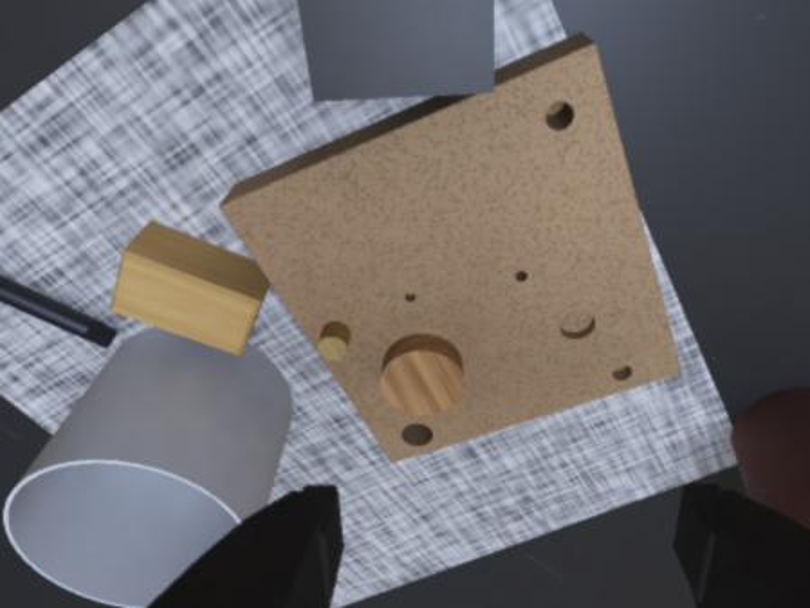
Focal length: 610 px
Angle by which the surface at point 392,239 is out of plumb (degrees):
90
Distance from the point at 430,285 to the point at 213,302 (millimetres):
82
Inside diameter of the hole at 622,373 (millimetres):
8
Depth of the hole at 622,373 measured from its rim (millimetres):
7
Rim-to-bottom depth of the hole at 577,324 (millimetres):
5
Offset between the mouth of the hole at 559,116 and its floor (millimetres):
19
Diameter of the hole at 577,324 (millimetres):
15
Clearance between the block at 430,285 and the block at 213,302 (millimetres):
4
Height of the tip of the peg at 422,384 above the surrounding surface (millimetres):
12
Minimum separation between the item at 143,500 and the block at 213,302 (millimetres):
13
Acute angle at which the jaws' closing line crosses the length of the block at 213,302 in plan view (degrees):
27
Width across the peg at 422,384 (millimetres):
34
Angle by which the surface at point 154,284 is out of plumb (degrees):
90
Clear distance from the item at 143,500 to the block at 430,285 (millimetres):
32
